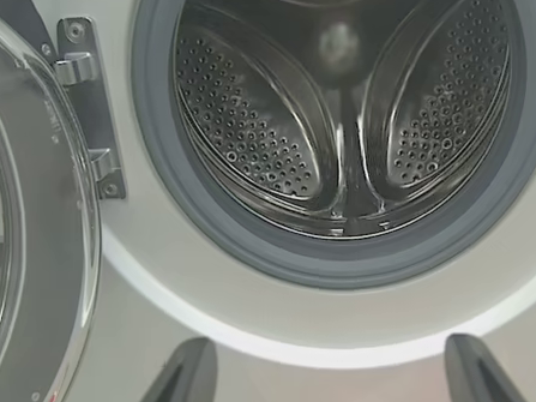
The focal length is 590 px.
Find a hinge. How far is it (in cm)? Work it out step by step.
Location: (76, 65)
Opposite edges: (69, 18), (104, 199)
Size in pixels = √((104 − 69)² + (199 − 18)²) = 184 px
True size ≈ 11.7 cm
Distance from the camera = focal length × true size / size in pixels = 590 × 11.7 / 184 = 37.5 cm
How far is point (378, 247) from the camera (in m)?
0.444
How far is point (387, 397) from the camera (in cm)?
49.1
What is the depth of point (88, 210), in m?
0.299
